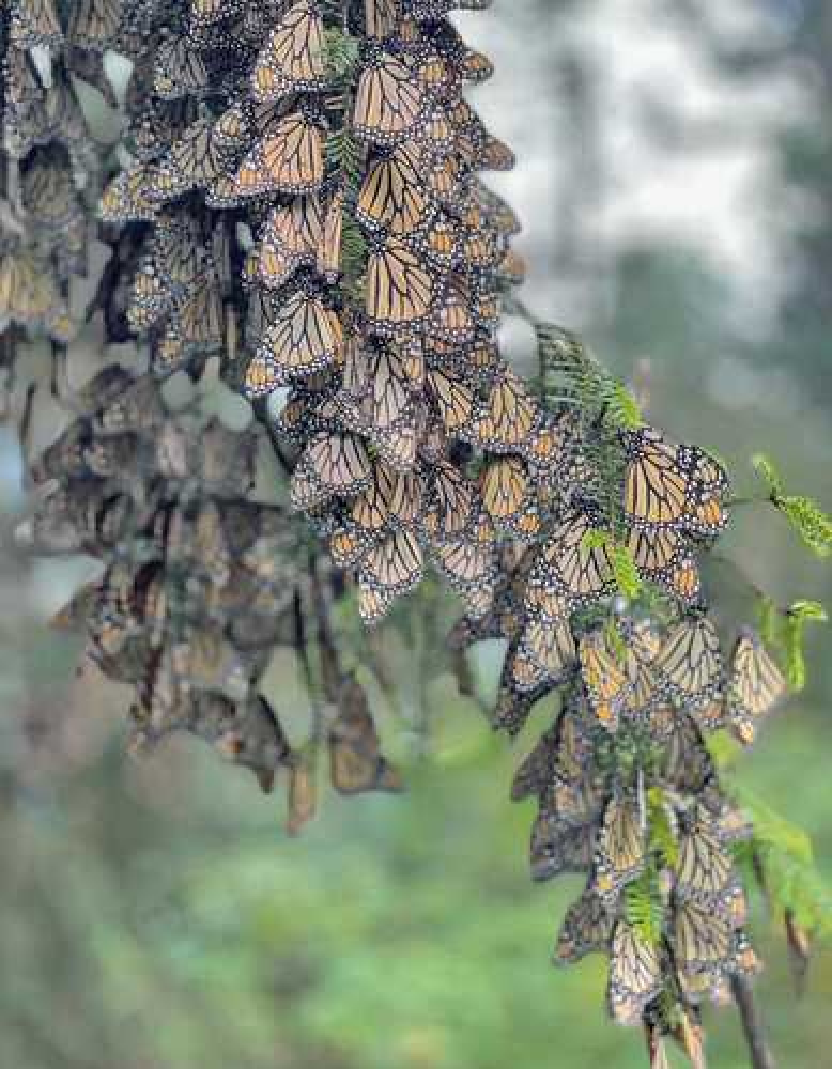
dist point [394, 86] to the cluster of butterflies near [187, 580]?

They're about 33.4 cm apart.

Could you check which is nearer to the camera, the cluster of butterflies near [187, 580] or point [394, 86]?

That's point [394, 86].

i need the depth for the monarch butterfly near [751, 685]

It's roughly 103.2 cm from the lens.

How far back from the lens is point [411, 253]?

It's roughly 95.7 cm from the lens.

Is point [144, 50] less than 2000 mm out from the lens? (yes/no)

yes

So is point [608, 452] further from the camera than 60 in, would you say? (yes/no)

no

